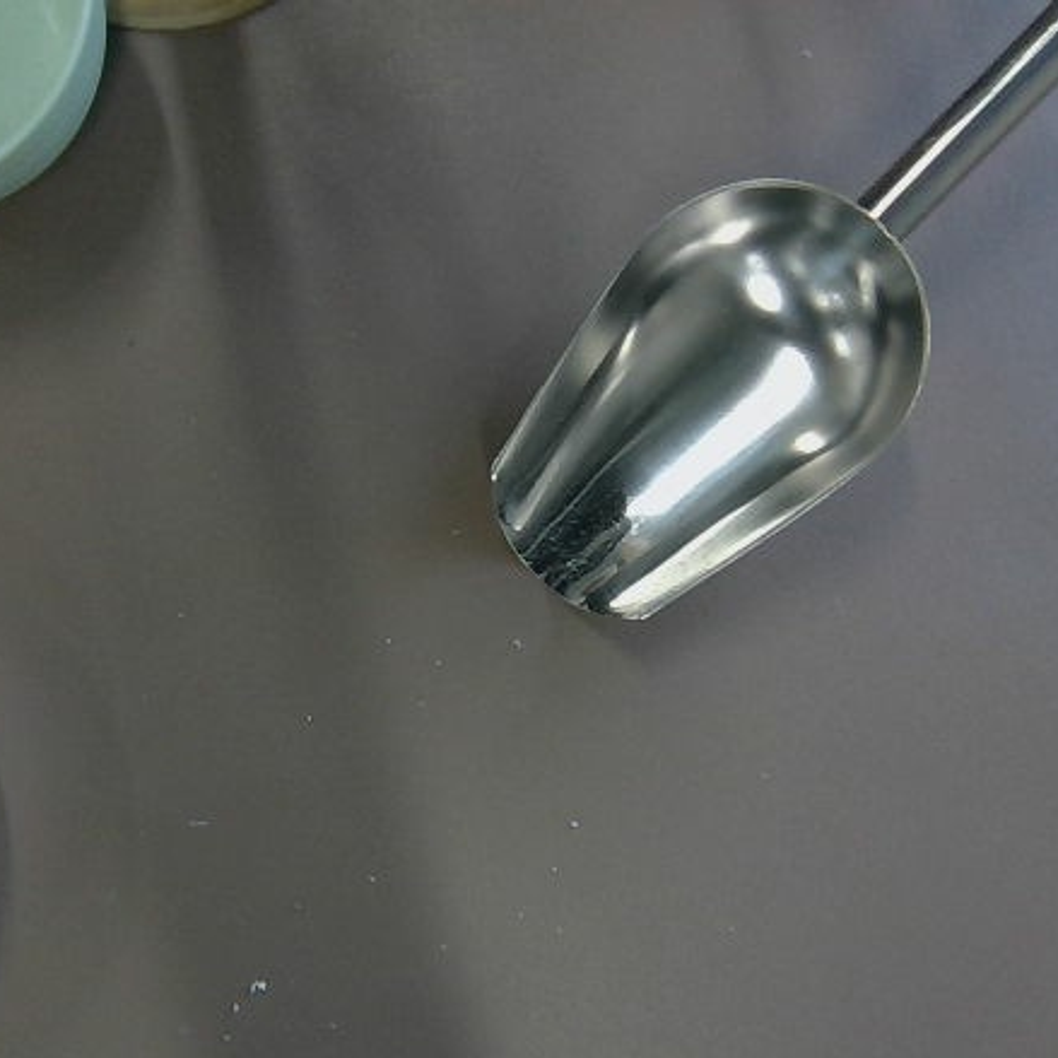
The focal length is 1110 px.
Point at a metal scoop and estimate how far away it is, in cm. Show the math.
Location: (748, 362)
Edges: (707, 196), (924, 364)
Apparent size = sqrt((924 - 707)^2 + (364 - 196)^2) = 274 px
Actual size ≈ 8.3 cm
Depth = focal length * actual size / apparent size = 1110 * 8.3 / 274 = 33.6 cm
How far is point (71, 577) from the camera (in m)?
0.386
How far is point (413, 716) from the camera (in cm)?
37.7
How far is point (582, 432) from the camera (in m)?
0.356
